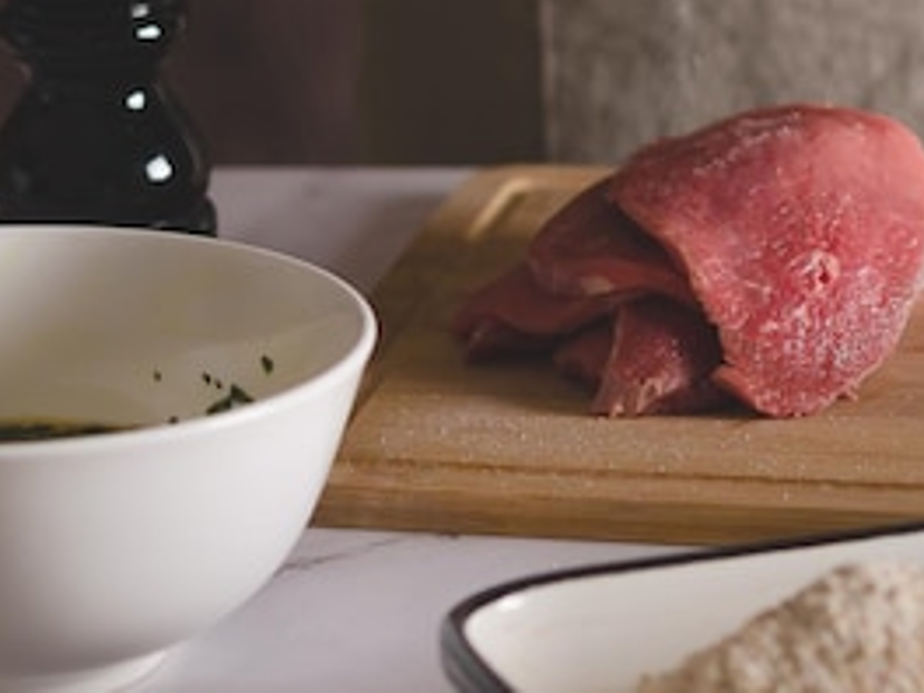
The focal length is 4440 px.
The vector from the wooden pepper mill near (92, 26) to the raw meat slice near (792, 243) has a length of 0.17 metres.
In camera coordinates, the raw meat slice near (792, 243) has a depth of 1.03 metres.
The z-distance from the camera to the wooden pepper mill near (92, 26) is 1.03 metres.
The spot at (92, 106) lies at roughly 1.05 metres from the camera.
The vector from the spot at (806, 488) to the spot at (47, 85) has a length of 0.22 metres.
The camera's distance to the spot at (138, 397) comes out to 0.93 metres.
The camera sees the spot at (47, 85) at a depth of 1.05 metres.
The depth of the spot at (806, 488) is 0.97 metres.
